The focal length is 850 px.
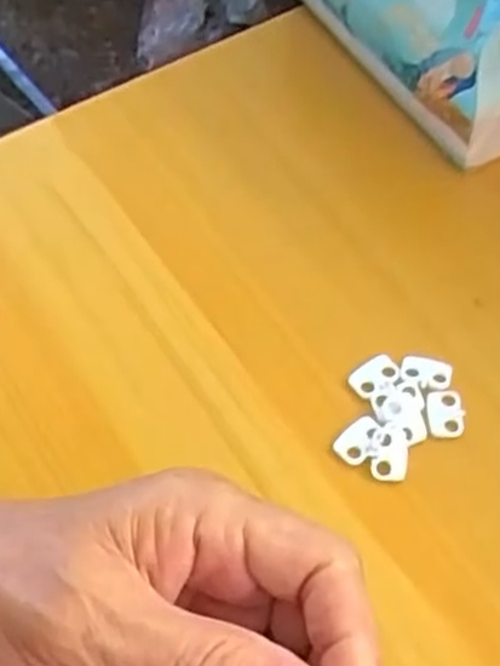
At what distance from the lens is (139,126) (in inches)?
15.12

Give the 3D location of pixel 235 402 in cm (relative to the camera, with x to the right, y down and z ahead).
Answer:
(-0.5, 2.6, 31.0)

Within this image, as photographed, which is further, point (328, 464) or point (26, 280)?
point (26, 280)

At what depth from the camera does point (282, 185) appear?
35.1 cm

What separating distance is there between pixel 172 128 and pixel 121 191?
3.9cm

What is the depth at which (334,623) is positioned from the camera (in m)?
0.198

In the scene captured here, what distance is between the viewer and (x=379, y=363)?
31.0 cm

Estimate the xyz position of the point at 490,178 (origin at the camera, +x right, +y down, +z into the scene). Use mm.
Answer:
(101, -64, 356)

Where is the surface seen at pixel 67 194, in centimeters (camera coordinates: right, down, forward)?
(-7.5, -5.7, 36.8)

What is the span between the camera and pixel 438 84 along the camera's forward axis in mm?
344

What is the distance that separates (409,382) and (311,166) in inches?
4.13

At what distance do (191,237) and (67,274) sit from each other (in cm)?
5.3

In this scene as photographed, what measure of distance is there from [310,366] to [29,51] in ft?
3.662

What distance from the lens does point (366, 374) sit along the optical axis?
30.8 centimetres

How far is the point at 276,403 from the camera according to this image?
0.307m

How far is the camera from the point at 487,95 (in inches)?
13.05

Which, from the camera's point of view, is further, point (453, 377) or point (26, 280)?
point (26, 280)

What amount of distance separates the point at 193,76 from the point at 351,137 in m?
0.083

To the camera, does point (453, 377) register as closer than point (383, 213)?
Yes

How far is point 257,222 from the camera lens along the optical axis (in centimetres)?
34.5

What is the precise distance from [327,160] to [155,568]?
0.659 ft
